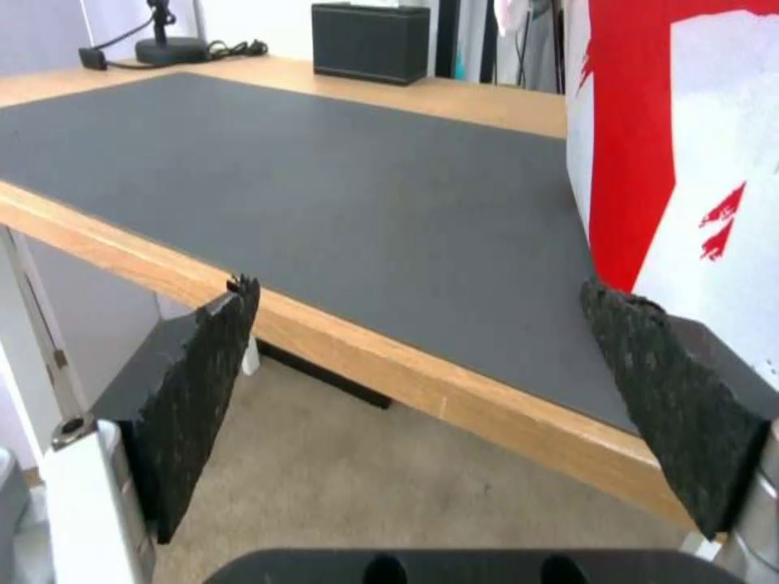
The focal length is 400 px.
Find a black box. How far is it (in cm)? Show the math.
Location: (372, 43)
Edges: (313, 42), (428, 46)
Apparent size = sqrt((428 - 313)**2 + (46 - 42)**2) = 115 px
True size ~ 22.6 cm
Distance from the camera = focal length * true size / apparent size = 400 * 22.6 / 115 = 78.6 cm
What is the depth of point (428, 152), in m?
0.493
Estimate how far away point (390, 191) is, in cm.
41.2
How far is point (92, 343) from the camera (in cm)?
110.0
